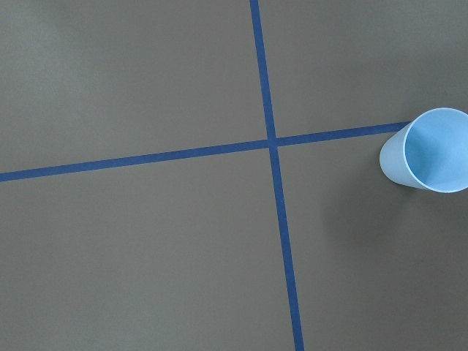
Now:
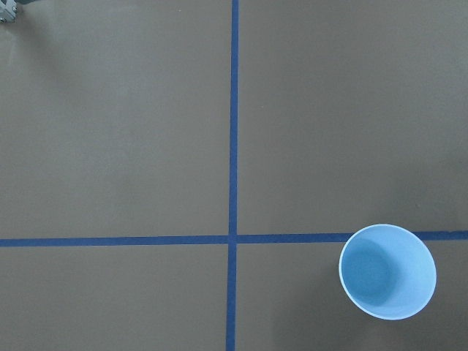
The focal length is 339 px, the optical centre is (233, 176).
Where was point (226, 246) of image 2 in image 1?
[267, 149]
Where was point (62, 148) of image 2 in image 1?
[61, 64]
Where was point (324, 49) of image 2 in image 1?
out of view
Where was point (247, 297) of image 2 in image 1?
[294, 195]
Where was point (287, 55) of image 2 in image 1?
out of view
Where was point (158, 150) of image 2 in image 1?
[176, 56]
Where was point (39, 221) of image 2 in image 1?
[56, 147]
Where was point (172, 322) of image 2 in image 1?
[224, 228]
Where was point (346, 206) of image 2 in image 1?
[381, 98]
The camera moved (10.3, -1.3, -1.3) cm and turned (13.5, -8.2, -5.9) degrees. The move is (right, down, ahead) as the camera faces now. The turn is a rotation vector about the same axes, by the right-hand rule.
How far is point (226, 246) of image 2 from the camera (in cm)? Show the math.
Same point in image 1: (267, 149)
Lens distortion: small
Corrected for the turn = (267, 149) rotated by (-13.5, 8.2, 5.9) degrees = (316, 236)
Parallax in x = 316 - 226 = 90 px
Pixels from centre = 316 - 233 = 83 px
Depth = (focal length × move right - pixels from centre × move ahead) / parallax = (339 × 10.3 - 83 × (-1.3)) / 90 = (3491.7 - (-107.9)) / 90 = 3599.6 / 90 = 40.0 cm
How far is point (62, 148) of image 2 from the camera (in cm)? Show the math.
Same point in image 1: (61, 64)
Lens distortion: small
Corrected for the turn = (61, 64) rotated by (-13.5, 8.2, 5.9) degrees = (132, 139)
Parallax in x = 132 - 62 = 70 px
Pixels from centre = 132 - 233 = -101 px
Depth = (focal length × move right - pixels from centre × move ahead) / parallax = (339 × 10.3 - (-101) × (-1.3)) / 70 = (3491.7 - 131.3) / 70 = 3360.4 / 70 = 48.0 cm
